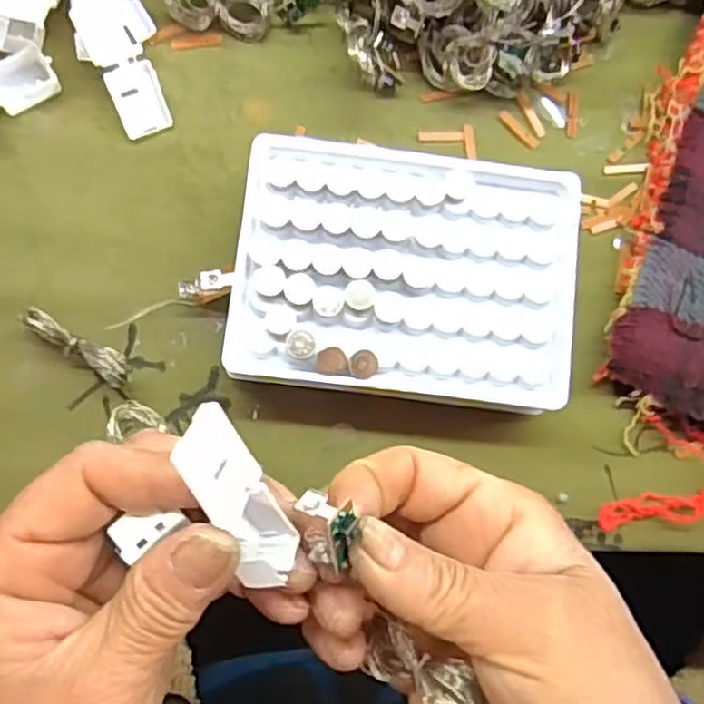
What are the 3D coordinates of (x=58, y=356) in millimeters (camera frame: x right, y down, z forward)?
(-117, 2, 288)

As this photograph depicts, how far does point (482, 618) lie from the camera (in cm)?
18.8

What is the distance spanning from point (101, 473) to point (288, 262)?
112 millimetres

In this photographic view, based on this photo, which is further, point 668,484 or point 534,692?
point 668,484

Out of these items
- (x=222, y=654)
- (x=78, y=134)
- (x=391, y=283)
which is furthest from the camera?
(x=222, y=654)

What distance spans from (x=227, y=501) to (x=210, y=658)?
0.217m

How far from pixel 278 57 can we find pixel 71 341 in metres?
0.152

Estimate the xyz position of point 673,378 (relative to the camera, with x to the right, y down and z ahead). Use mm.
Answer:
(127, 11, 286)

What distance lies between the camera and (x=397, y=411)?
0.974 ft

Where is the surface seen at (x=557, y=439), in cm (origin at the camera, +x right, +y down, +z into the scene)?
(8.5, 3.6, 29.7)

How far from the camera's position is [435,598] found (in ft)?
0.628

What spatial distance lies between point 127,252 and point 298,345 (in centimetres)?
8.8

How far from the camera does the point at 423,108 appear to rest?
316mm

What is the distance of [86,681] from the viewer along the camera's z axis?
177 millimetres

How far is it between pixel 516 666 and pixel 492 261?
0.153 metres

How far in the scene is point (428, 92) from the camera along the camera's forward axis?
315 millimetres

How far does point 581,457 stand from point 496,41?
0.175 meters

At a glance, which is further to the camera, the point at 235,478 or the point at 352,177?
the point at 352,177

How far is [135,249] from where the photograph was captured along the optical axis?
0.296 m

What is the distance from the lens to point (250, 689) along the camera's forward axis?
35.5 centimetres

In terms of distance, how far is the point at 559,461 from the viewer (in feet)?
0.969

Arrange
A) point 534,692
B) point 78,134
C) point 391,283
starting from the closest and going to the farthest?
1. point 534,692
2. point 391,283
3. point 78,134

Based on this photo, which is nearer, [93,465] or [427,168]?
[93,465]
